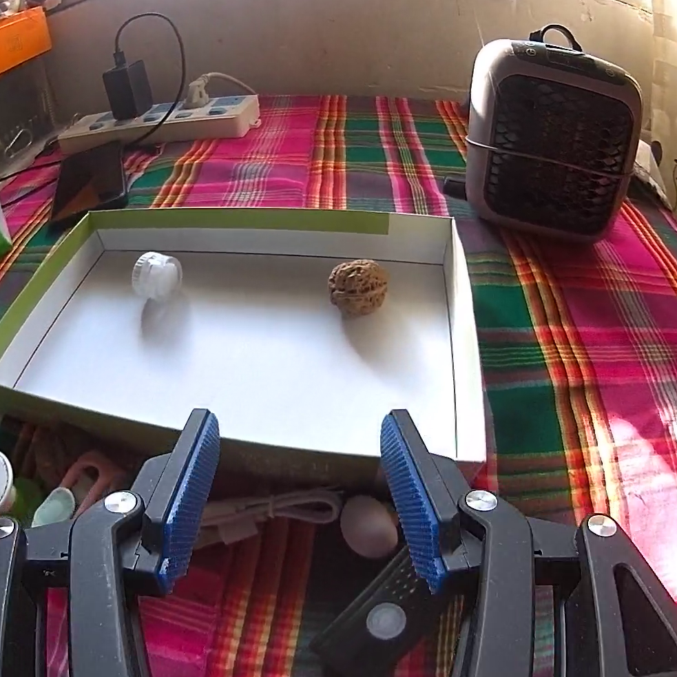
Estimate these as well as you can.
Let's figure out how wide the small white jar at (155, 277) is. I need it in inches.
Around 1.1 in.
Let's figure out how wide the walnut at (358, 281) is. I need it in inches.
Around 1.2 in.
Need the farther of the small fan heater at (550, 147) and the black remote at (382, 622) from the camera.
The small fan heater.
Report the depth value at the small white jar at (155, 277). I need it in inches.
Around 9.0 in.
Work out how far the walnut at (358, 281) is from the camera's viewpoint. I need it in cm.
Around 20.6 cm.
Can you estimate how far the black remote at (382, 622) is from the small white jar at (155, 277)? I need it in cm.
Around 20.1 cm.
